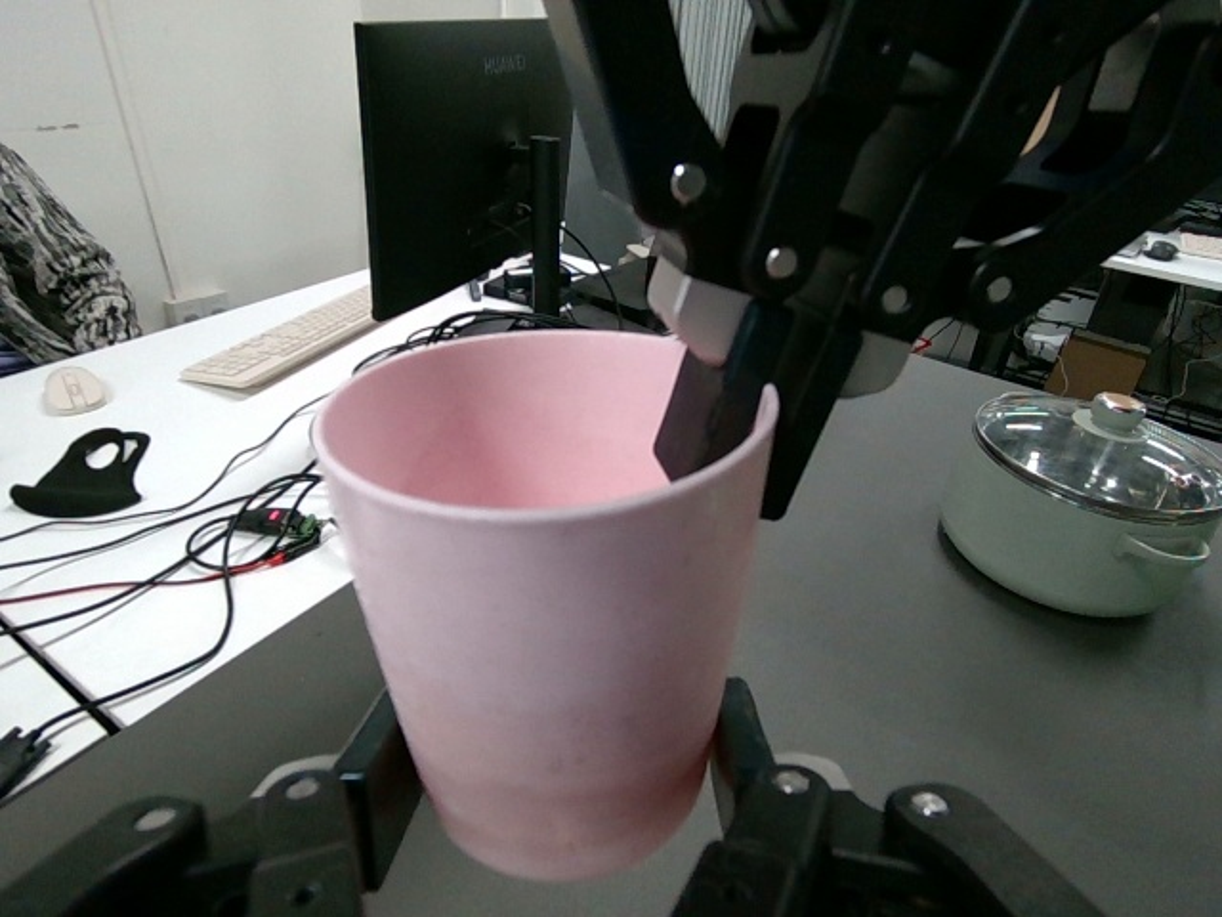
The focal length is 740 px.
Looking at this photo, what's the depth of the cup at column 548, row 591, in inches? The depth is 3.4in.
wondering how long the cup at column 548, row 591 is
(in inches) My estimate is 3.8in.
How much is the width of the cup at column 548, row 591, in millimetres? It's about 56mm across.
